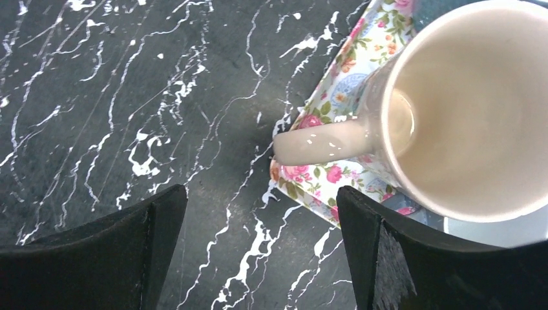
Query: Is the floral tray at (324,181) further away from the camera than the beige cup at (472,110)?
A) No
B) Yes
Result: B
Query: Tell me the distance from the camera to the spot at (209,72).
A) 0.135 metres
B) 0.845 metres
C) 0.459 metres
D) 0.249 metres
Result: D
Query: Now find how far the spot at (209,72) is from the spot at (237,278).
A) 0.338 metres
B) 0.194 metres
Result: B
Query: Compute the depth of the spot at (446,227) in camera coordinates.
A) 1.852 metres
B) 0.175 metres
C) 0.844 metres
D) 0.385 metres
Result: B
Query: What's the camera depth reading for the spot at (237,278)?
A) 0.164 metres
B) 0.100 metres
C) 0.269 metres
D) 0.061 metres
Result: C
Query: Please report the distance between the lens and the spot at (85,64).
A) 0.246 metres
B) 0.477 metres
Result: A
